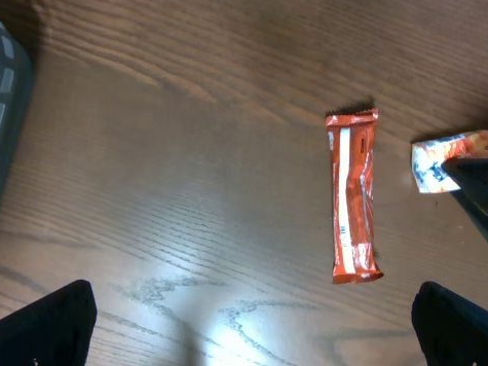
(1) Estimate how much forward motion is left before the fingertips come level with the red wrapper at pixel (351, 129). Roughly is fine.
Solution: Still 26 centimeters.
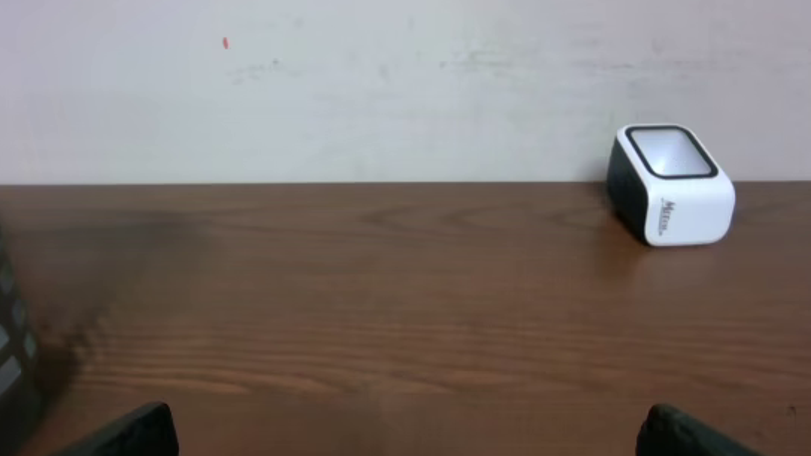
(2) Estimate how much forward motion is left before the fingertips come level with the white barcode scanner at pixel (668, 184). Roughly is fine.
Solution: Still 37 centimeters.
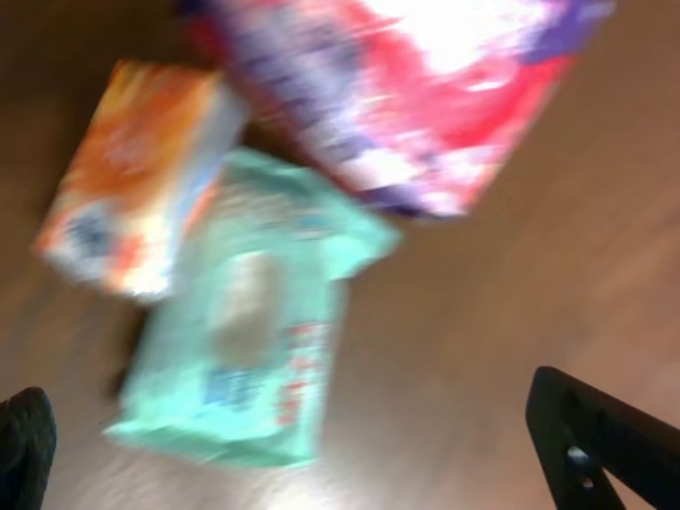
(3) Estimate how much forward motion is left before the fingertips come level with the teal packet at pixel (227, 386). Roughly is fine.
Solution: Still 6 centimeters.
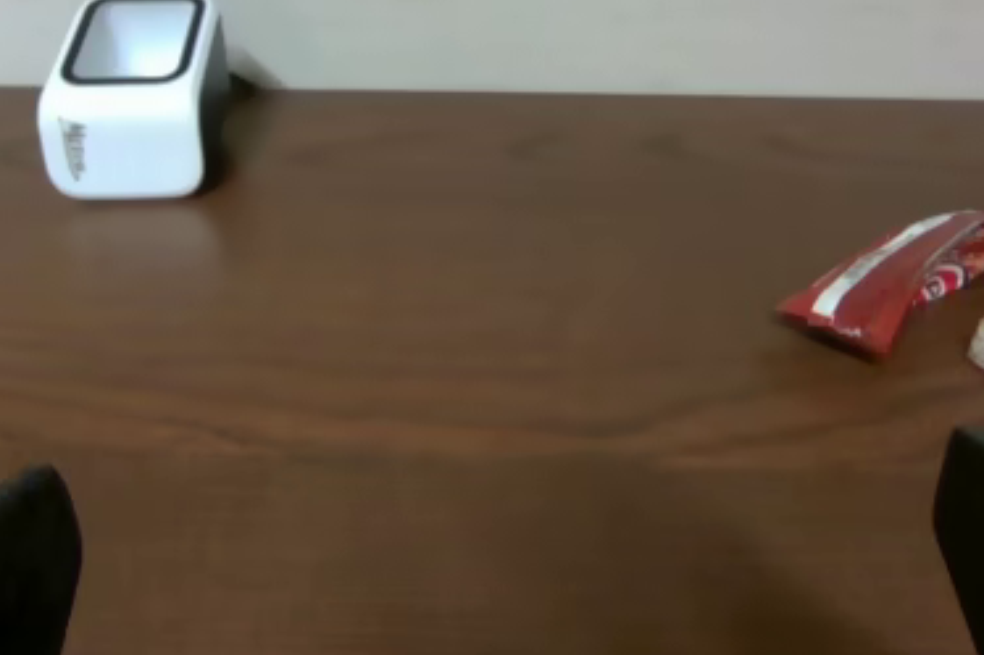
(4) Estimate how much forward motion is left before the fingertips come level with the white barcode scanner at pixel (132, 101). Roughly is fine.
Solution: Still 37 centimeters.
